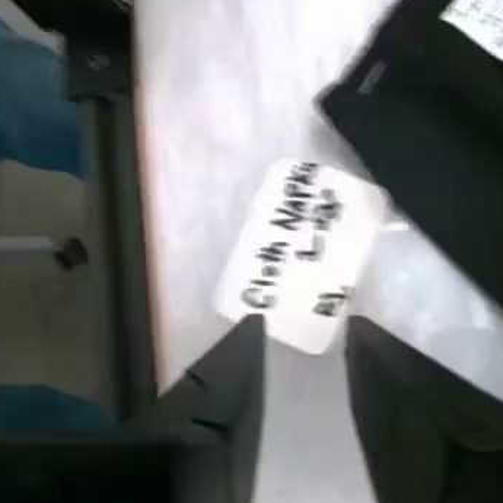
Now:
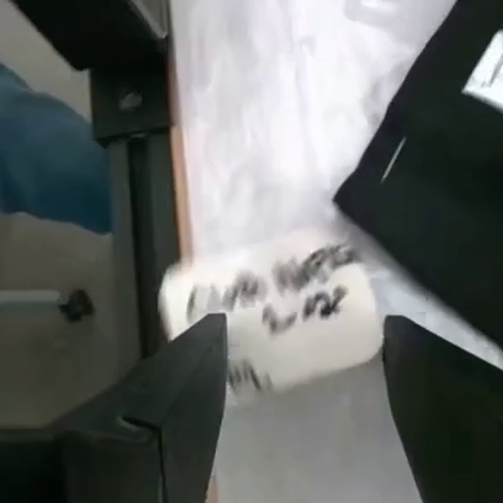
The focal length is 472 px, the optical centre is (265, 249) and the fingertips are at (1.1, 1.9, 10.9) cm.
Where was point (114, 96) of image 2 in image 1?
[82, 57]
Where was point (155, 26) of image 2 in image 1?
out of view
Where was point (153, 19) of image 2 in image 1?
out of view
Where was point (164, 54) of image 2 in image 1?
[127, 17]
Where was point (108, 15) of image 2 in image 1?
out of view
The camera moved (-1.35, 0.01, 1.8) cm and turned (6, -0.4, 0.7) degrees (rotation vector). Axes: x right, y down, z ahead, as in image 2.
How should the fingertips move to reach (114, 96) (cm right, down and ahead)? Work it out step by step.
Match in image 1: (82, 57)
Lens distortion: small
Without the rotation = (82, 57) rotated by (-6, 0.4, -0.7) degrees = (90, 115)
Disparity in x = 90 - 114 = -24 px
Pixels from centre = 90 - 265 = -175 px
Depth = (focal length * move right - pixels from centre * move ahead) / disparity = (472 * (-1.35) - (-175) * 1.8) / (-24) = (-637.2 - (-315)) / (-24) = -322.2 / (-24) = 13.4 cm
Right of the camera = (x - centre x) * depth / focal length = (114 - 265) * 13.4 / 472 = -4.3 cm
Down from the camera = (y - centre y) * depth / focal length = (96 - 249) * 13.4 / 472 = -4.3 cm
Offset = (right, down, depth) - fingertips = (-4.3, -4.3, 13.4) - (1.1, 1.9, 10.9) = (-5.4, -6.2, 2.5) cm
Would the fingertips close on that exact spot? no
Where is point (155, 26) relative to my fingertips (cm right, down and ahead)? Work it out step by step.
Match in image 1: out of view, so can't triangulate
Estimated depth ~ 11.5 cm
Right of the camera = (x - centre x) * depth / focal length = (155 - 265) * 11.5 / 472 = -2.7 cm
Down from the camera = (y - centre y) * depth / focal length = (26 - 249) * 11.5 / 472 = -5.4 cm
Offset = (right, down, depth) - fingertips = (-2.7, -5.4, 11.5) - (1.1, 1.9, 10.9) = (-3.8, -7.3, 0.6) cm
Would the fingertips close on that exact spot? no
